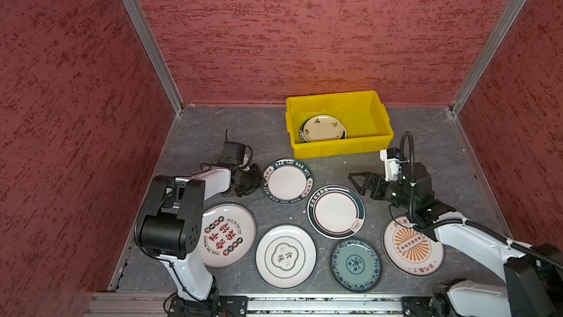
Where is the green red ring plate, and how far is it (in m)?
(335, 212), 0.934 m
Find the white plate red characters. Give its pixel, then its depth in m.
(229, 230), 0.890 m
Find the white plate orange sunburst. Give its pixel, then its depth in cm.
(417, 253), 85.4 cm
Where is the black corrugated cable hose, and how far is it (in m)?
(512, 244), 0.478 m
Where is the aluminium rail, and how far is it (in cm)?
(108, 311), 76.2 cm
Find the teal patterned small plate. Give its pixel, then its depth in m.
(356, 266), 0.828 m
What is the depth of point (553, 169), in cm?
79.2
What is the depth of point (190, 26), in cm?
99.5
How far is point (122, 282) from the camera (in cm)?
80.5
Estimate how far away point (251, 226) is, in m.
0.888
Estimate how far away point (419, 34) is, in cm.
102.5
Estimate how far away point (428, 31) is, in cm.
101.5
